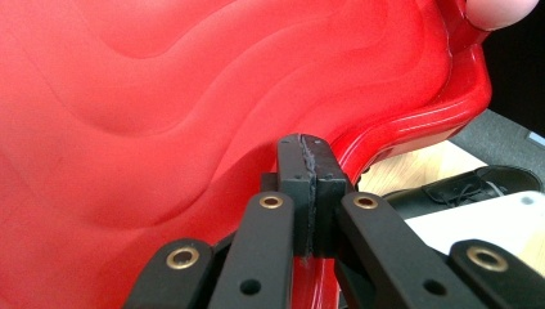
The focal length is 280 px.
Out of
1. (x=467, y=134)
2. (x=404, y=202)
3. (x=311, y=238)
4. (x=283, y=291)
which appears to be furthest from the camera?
(x=467, y=134)

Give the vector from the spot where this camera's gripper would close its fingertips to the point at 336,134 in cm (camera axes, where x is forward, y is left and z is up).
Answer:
(2.2, -2.1, 1.2)

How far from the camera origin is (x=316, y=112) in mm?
132

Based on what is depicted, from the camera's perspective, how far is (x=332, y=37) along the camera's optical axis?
14.2 cm

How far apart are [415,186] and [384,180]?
0.177 ft

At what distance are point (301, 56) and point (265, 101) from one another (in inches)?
1.21

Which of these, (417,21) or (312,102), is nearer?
(312,102)

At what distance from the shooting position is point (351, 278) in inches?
2.79

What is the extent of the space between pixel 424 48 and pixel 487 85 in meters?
0.040

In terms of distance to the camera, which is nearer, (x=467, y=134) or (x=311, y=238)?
(x=311, y=238)

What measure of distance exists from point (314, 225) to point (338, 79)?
0.275ft

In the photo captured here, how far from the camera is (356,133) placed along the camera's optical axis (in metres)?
0.130

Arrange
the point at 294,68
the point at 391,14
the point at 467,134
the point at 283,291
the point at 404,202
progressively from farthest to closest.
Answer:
the point at 467,134, the point at 404,202, the point at 391,14, the point at 294,68, the point at 283,291

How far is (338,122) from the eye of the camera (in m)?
0.135

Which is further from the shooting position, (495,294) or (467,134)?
(467,134)

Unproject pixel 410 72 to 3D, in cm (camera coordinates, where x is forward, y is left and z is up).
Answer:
(16.0, -7.9, 4.7)

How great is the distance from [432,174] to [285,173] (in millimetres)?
497

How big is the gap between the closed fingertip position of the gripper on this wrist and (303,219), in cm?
3.3

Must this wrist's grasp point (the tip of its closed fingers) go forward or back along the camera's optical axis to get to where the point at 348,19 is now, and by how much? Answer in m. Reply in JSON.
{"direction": "forward", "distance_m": 0.035}

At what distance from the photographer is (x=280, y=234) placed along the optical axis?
2.48 inches

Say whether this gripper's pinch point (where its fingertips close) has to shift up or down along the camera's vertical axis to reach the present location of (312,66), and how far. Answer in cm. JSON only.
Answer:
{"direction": "up", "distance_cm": 4.5}

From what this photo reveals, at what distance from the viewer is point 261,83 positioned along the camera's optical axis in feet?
0.402

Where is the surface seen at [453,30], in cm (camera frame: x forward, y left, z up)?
(17.5, -11.4, 7.9)

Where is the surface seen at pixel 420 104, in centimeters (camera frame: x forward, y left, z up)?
(15.9, -8.5, 2.8)

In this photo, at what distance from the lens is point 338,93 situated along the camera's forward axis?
0.456ft

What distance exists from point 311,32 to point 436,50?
0.292ft

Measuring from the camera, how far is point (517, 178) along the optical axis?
40.6cm
